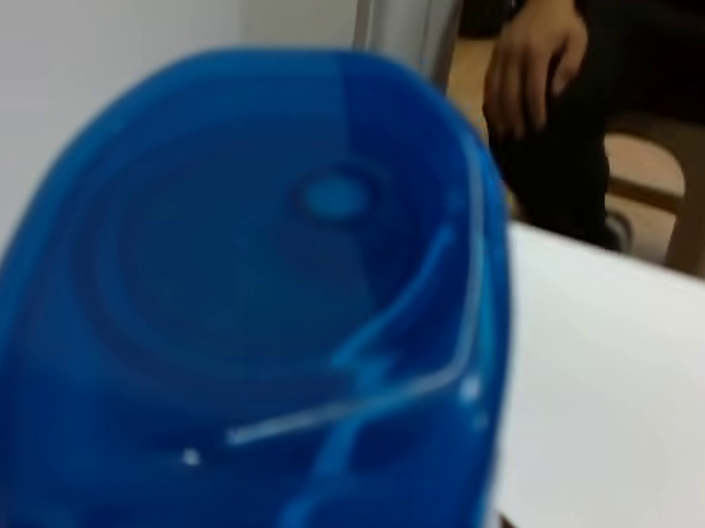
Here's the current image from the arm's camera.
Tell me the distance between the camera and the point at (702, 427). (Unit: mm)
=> 374 mm
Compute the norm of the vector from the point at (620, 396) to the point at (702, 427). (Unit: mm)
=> 35 mm
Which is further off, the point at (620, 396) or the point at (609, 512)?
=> the point at (620, 396)
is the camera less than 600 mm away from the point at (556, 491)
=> yes
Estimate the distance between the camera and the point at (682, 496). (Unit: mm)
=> 341 mm
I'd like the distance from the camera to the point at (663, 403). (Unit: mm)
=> 385 mm
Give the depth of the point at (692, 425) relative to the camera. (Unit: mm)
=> 375 mm
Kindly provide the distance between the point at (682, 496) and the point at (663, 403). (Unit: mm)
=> 53 mm
